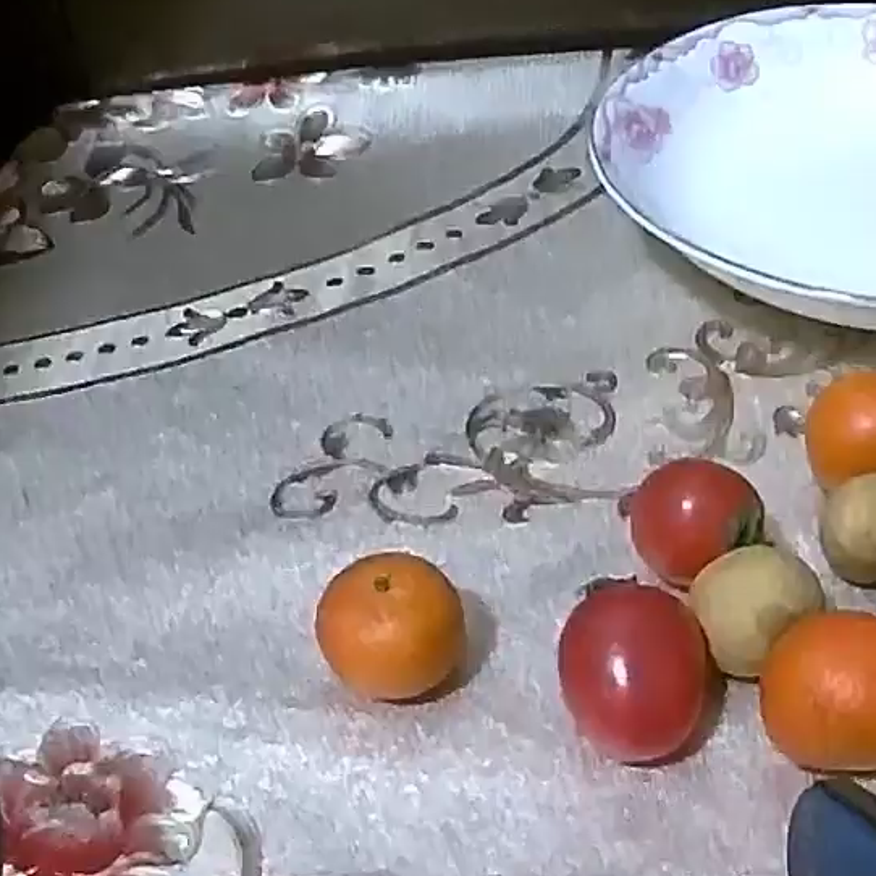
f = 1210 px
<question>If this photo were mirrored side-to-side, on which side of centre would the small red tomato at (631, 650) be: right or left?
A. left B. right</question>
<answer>A. left</answer>
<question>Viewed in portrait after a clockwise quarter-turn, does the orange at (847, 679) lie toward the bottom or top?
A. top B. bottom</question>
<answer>B. bottom</answer>
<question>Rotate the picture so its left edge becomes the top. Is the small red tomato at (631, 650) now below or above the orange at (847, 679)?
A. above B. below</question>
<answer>A. above</answer>
